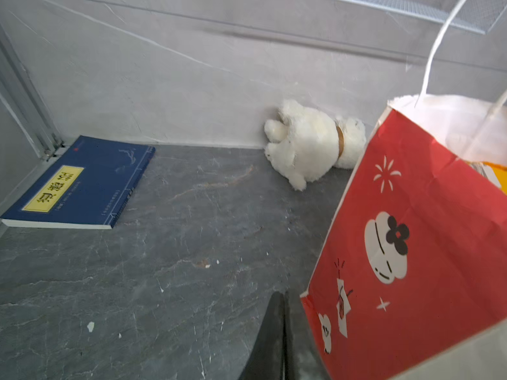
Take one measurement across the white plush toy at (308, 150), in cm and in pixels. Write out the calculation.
Physical span ≈ 15.7 cm
Opposite edges: (297, 189), (321, 111)
Span in pixels = √((321 − 297)² + (189 − 111)²) = 82 px
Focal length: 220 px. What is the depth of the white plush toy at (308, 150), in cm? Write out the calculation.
Distance = focal length × physical span / span in pixels = 220 × 15.7 / 82 = 42.1 cm
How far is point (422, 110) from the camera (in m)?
0.184
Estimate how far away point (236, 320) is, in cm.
26.6
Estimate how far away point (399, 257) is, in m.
0.137
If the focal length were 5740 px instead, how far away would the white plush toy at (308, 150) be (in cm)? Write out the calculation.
Distance = focal length × physical span / span in pixels = 5740 × 15.7 / 82 = 1099.0 cm
